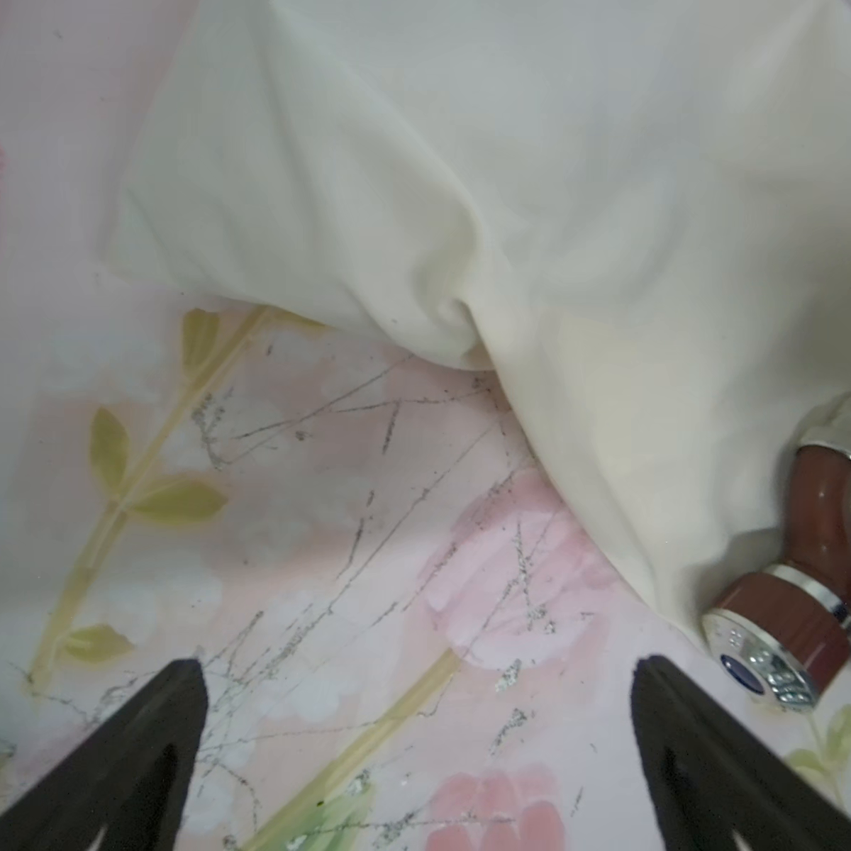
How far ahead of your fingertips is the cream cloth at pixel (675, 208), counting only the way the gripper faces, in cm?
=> 9.6
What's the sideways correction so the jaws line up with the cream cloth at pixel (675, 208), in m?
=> 0.079 right
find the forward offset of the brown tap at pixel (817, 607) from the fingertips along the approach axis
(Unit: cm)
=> 5.5
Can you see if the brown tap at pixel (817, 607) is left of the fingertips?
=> No
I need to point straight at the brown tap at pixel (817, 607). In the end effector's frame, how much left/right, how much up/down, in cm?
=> 13.7 right and 4.1 down
